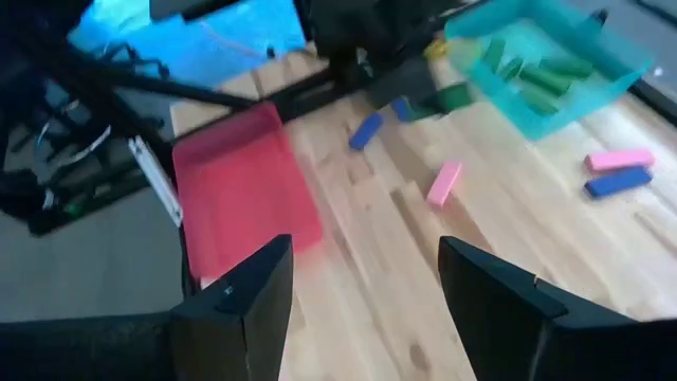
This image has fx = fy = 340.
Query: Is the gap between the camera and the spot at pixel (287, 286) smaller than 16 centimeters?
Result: Yep.
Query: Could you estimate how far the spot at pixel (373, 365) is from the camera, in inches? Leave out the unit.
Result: 16.5
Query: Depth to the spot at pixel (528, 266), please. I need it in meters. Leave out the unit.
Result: 0.440
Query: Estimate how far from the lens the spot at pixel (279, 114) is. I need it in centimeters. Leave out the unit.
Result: 63.0
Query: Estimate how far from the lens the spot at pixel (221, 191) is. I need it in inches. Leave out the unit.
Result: 23.3
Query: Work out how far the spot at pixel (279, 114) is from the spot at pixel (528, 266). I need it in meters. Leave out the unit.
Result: 0.468
